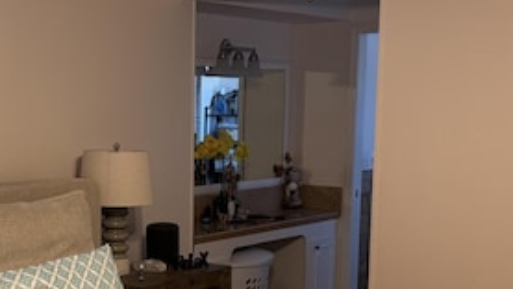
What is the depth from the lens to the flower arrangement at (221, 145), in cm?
531.2
